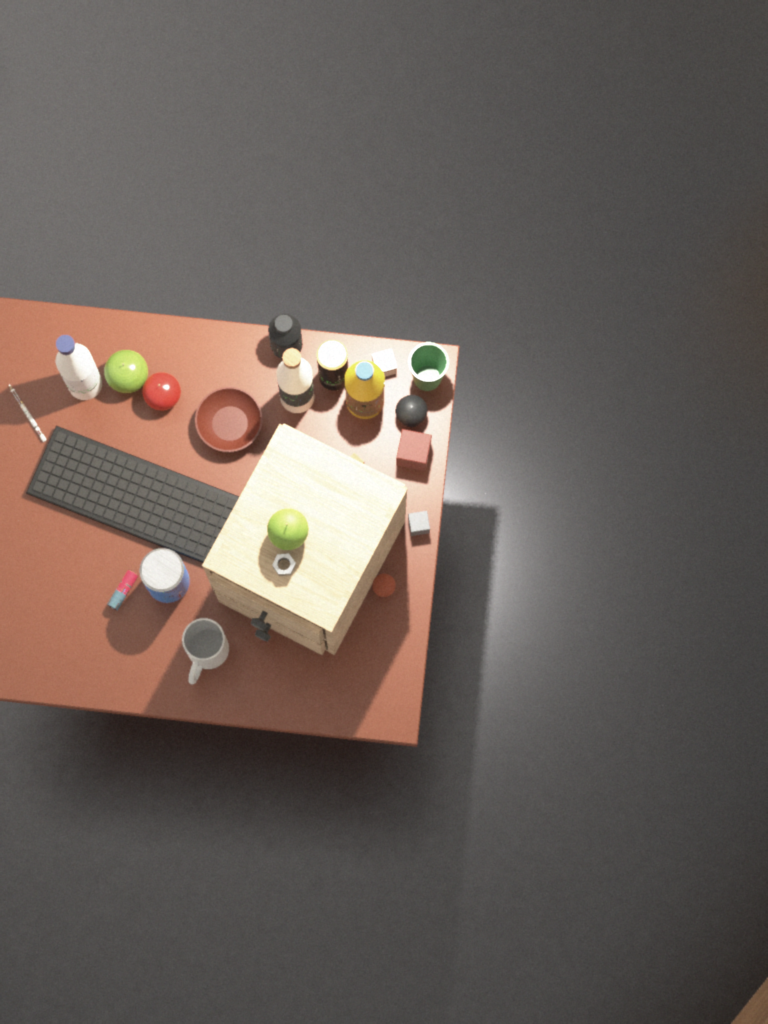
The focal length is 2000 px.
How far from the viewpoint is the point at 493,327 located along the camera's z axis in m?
4.37

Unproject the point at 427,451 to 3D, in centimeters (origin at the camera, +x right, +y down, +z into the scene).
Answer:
(7.5, -10.4, 342.3)

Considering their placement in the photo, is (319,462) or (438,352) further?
(438,352)

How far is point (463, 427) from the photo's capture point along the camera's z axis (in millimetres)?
4315

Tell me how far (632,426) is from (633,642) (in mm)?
472

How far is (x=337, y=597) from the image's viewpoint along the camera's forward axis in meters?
3.18

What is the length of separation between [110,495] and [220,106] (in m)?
1.37

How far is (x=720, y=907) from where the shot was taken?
409.0cm

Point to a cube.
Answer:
(385, 362)

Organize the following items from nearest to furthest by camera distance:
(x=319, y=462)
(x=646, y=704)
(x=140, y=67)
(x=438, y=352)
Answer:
(x=319, y=462)
(x=438, y=352)
(x=646, y=704)
(x=140, y=67)

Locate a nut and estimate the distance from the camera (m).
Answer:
(279, 559), 3.174 m

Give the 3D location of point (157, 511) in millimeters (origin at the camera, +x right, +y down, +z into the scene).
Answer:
(-390, -1, 3435)

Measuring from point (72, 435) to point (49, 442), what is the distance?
4.1 centimetres

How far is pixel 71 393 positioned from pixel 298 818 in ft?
3.67

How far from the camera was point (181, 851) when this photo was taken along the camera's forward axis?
411.2 centimetres

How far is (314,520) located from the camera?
3204 mm

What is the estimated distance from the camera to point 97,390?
348.3 centimetres

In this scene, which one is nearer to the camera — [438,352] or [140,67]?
[438,352]

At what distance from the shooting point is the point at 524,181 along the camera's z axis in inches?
174.87
